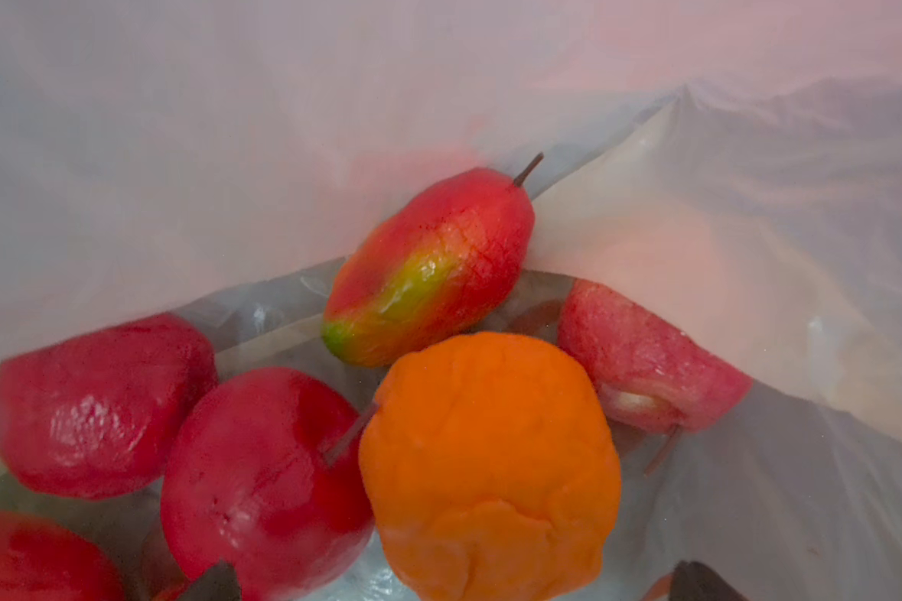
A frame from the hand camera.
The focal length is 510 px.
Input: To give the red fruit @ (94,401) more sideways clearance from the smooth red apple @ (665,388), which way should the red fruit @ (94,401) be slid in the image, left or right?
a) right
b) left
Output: b)
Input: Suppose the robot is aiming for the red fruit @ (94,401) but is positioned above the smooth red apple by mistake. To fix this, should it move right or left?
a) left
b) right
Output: a)
